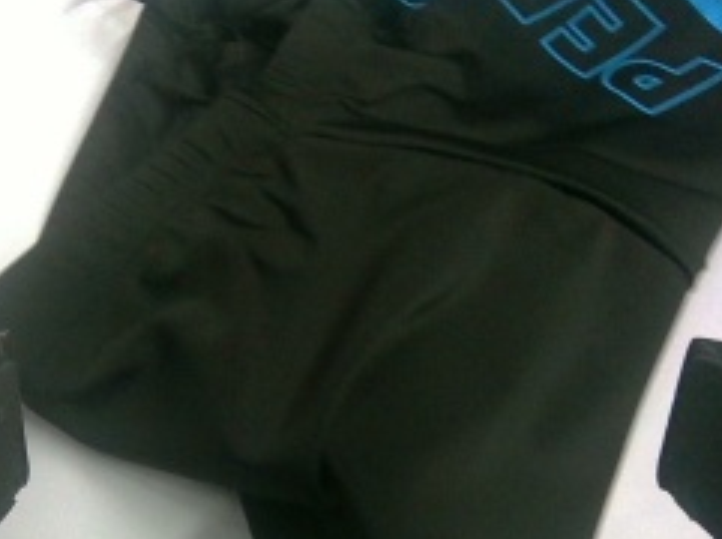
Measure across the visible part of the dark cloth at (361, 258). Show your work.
True size ≈ 21.8 cm
Opposite edges: (82, 145), (648, 375)
Apparent size = √((648 − 82)² + (375 − 145)²) = 611 px
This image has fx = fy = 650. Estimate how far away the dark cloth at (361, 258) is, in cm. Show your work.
Depth = focal length × true size / apparent size = 650 × 21.8 / 611 = 23.2 cm
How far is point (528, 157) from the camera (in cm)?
25.5
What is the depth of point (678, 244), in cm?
24.5
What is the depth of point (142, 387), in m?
0.188
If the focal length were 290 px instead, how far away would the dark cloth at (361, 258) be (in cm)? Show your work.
Depth = focal length × true size / apparent size = 290 × 21.8 / 611 = 10.3 cm
